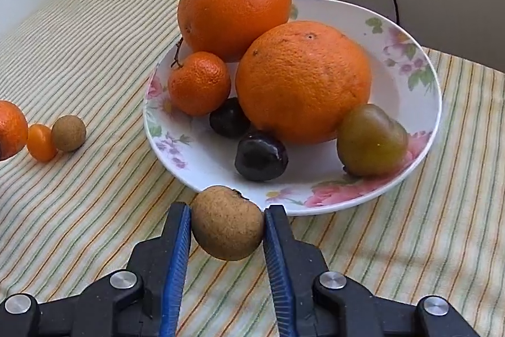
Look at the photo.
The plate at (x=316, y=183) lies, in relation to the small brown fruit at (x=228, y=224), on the right side of it in the image.
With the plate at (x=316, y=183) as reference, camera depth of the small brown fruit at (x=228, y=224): closer.
